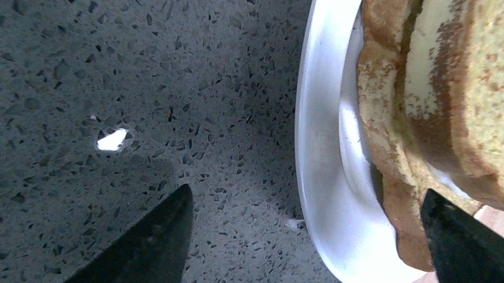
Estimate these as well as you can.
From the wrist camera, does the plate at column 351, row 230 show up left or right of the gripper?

Right.

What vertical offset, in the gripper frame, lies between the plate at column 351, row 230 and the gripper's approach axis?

Down 1.0 inches.

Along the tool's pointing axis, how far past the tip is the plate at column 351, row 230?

Roughly 0.6 inches.

